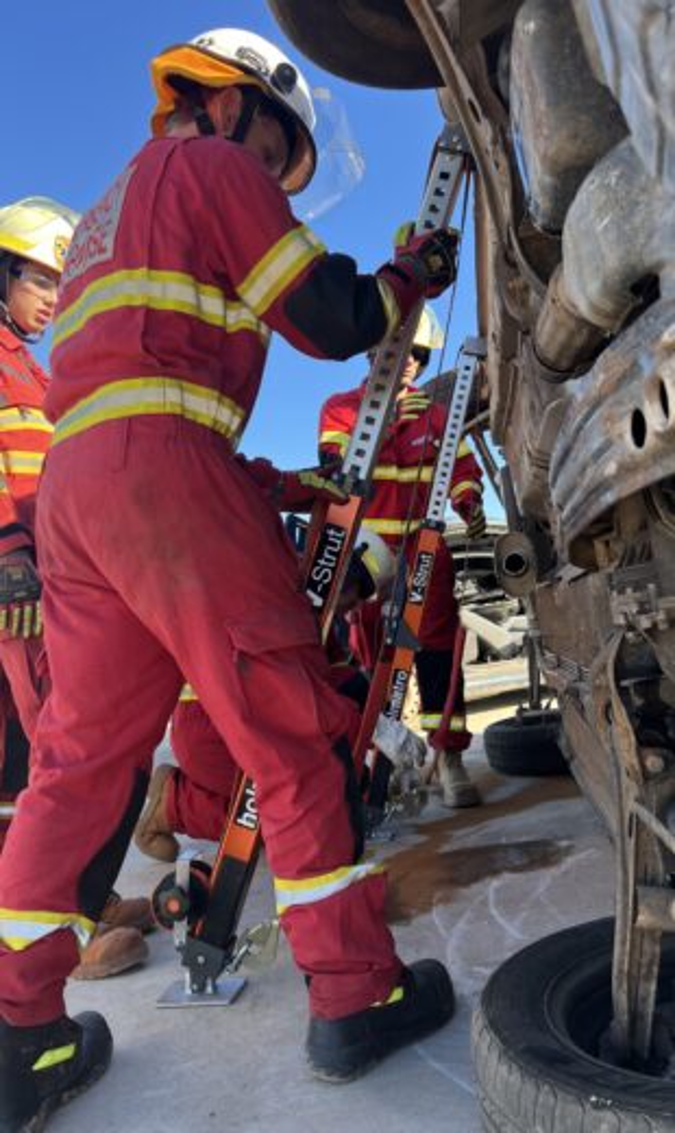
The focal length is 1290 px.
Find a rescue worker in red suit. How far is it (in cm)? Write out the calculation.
Location: (399, 532)
Edges: (425, 310), (451, 802)
Span in pixels = sqrt((451 - 425)^2 + (802 - 310)^2) = 493 px
Real span ≈ 147.2 cm
Depth = focal length * real span / span in pixels = 1290 * 147.2 / 493 = 385.2 cm
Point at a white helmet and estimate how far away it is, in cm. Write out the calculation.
Location: (236, 72)
Edges: (175, 46), (312, 129)
Span in pixels = sqrt((312 - 175)^2 + (129 - 46)^2) = 160 px
Real span ≈ 30.6 cm
Depth = focal length * real span / span in pixels = 1290 * 30.6 / 160 = 246.7 cm
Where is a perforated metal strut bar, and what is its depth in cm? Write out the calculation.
Location: (323, 591)
Edges: (192, 1003), (460, 133)
Span in pixels = sqrt((460 - 192)^2 + (1003 - 133)^2) = 910 px
Real span ≈ 163.2 cm
Depth = focal length * real span / span in pixels = 1290 * 163.2 / 910 = 231.3 cm
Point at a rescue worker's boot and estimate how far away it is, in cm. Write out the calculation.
Location: (382, 1025)
Edges: (310, 1068), (451, 981)
Span in pixels = sqrt((451 - 310)^2 + (1068 - 981)^2) = 166 px
Real span ≈ 25.6 cm
Depth = focal length * real span / span in pixels = 1290 * 25.6 / 166 = 198.9 cm
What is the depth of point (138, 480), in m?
1.992
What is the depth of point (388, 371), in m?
2.387
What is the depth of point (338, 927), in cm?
197.5
